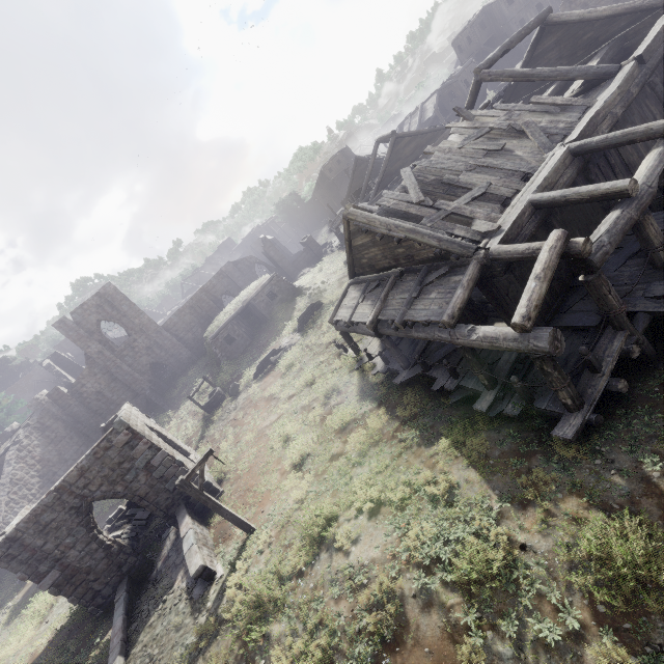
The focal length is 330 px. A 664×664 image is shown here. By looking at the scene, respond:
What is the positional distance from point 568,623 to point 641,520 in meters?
2.22

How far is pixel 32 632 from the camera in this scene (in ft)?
49.9

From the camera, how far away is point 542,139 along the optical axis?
11273mm

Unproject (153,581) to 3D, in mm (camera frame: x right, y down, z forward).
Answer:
(-7193, 10029, 13344)

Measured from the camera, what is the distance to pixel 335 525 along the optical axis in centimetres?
974

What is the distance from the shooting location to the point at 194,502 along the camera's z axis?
15133mm

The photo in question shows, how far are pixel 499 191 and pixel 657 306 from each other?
5.45m

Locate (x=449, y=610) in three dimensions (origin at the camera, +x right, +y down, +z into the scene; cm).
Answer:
(232, 548, 653)

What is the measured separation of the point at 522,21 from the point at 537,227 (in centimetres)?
4621

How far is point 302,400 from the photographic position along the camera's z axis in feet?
60.3

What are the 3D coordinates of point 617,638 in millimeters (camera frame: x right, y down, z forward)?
(4432, 4754, 5148)

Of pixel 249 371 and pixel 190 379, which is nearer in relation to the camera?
pixel 249 371

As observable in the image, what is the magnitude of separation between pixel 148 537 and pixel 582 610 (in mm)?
18118

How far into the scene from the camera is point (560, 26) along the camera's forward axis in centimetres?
1539

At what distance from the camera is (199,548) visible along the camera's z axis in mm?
11703

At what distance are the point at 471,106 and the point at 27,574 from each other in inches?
1064

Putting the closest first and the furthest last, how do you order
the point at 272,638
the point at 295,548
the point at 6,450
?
the point at 272,638
the point at 295,548
the point at 6,450

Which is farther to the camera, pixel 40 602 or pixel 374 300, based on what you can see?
pixel 40 602

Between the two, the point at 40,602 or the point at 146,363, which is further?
the point at 146,363

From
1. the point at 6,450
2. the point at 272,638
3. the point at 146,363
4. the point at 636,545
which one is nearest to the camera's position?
the point at 636,545

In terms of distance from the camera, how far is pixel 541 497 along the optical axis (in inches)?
280

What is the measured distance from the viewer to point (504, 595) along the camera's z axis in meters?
6.25

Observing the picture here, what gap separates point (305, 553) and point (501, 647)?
5353 mm
